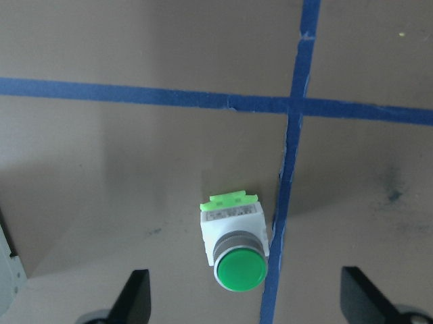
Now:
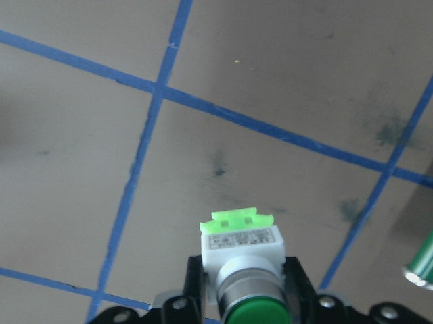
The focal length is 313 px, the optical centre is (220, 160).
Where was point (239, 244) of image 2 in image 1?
moved
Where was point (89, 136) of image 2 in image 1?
[211, 194]
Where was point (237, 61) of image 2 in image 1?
[402, 34]
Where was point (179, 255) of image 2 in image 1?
hidden
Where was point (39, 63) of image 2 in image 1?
[127, 114]
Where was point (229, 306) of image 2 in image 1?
moved
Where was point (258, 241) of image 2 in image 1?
moved
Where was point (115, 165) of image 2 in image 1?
hidden
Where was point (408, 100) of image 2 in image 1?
out of view
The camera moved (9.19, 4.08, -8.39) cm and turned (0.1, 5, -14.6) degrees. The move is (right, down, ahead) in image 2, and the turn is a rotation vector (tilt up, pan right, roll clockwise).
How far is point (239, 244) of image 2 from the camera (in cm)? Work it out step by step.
In image 1: it moved, so can't triangulate
Depth by eye ≈ 14.4 cm
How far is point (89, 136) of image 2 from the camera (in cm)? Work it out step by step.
In image 1: (211, 194)
Lens distortion: small
Corrected for the turn = (211, 194) rotated by (-0.1, -5, 14.6) degrees = (175, 188)
Parallax in x = 175 − 89 = 86 px
Pixels from centre = 175 − 220 = -45 px
Depth = (focal length × move right − pixels from centre × move ahead) ÷ parallax = (313 × 9.19 − (-45) × (-8.39)) ÷ 86 = (2876.47 − 377.55) ÷ 86 = 2498.92 ÷ 86 = 29.1 cm
